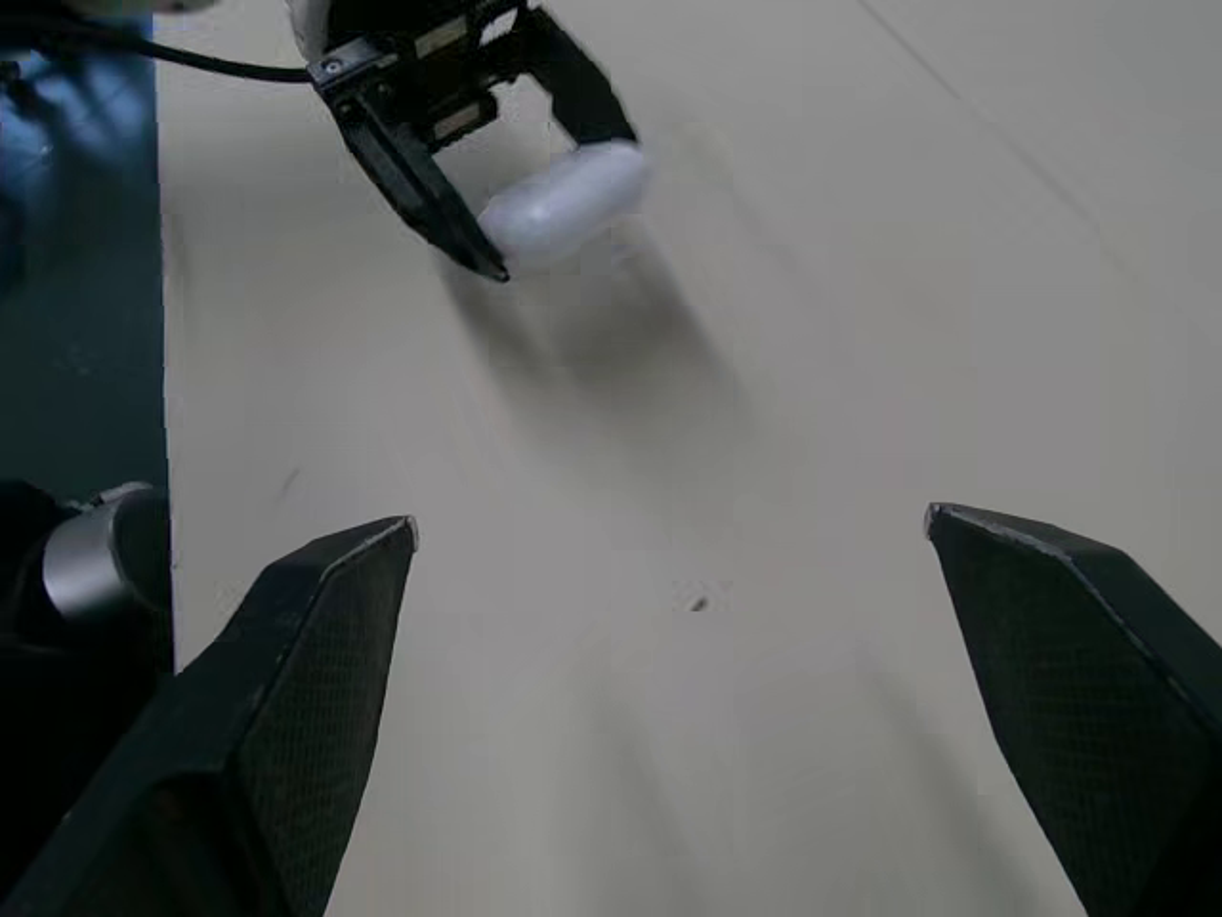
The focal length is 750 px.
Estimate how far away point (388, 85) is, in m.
0.239
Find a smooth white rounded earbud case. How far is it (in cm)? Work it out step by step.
Location: (558, 209)
Opposite edges: (497, 246), (644, 157)
Size in the image = √((644 - 497)² + (246 - 157)²) = 172 px
Physical size ≈ 5.6 cm
Depth = focal length · physical size / size in the image = 750 · 5.6 / 172 = 24.4 cm
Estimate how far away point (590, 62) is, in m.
0.253
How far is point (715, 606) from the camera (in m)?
0.241
